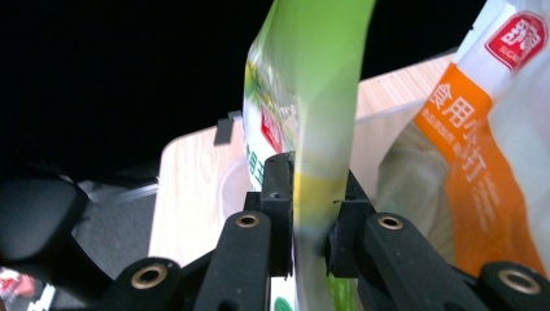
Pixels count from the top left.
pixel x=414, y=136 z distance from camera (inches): 7.0
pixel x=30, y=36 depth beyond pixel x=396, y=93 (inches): 14.4
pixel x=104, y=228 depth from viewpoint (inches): 45.6
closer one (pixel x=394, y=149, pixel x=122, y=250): pixel x=394, y=149
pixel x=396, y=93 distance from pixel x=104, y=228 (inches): 48.8
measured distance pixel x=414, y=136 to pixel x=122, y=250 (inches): 46.0
